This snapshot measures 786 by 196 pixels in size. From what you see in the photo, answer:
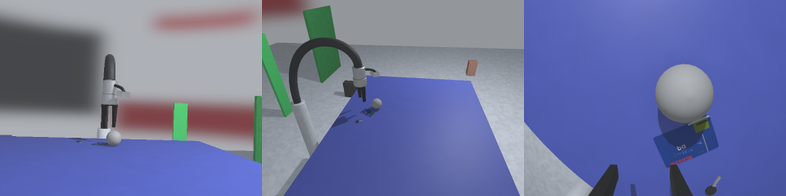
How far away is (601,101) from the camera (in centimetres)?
21.8

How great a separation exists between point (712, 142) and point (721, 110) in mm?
49

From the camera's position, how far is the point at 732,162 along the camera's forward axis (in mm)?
227

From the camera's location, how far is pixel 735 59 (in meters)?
0.209

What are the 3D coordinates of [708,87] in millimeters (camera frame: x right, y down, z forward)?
(53, -11, 156)

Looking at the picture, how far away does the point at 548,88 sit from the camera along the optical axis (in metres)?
0.216

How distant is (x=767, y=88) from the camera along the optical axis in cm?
21.3

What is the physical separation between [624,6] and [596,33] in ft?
0.184

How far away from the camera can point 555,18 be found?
0.668 feet

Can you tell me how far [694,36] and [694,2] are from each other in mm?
54

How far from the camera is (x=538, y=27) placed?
0.205m

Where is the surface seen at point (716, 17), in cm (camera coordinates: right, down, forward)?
(8.8, -11.6, 20.3)

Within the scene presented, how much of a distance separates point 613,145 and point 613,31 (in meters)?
0.164

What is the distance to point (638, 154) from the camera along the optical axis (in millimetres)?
226

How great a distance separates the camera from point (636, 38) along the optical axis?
208 millimetres

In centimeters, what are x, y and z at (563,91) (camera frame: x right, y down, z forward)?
(-13.7, -1.0, 21.7)
